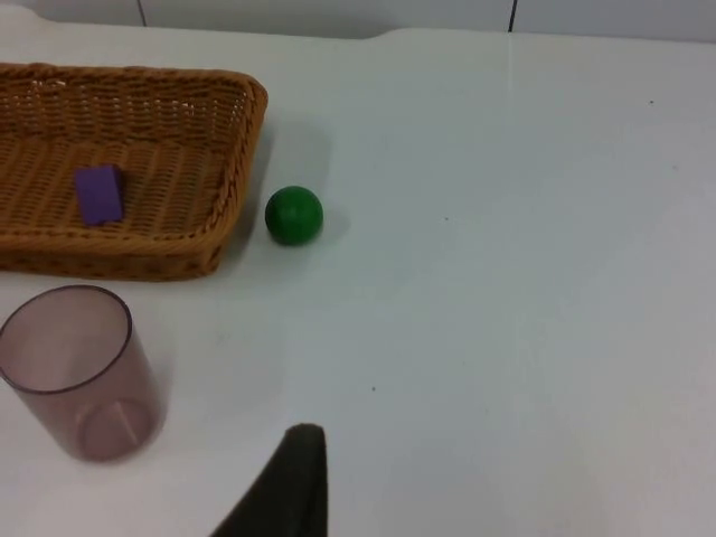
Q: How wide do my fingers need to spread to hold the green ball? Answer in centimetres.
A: ~4.3 cm
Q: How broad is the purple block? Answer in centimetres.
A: ~3.0 cm
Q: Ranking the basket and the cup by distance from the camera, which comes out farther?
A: the basket
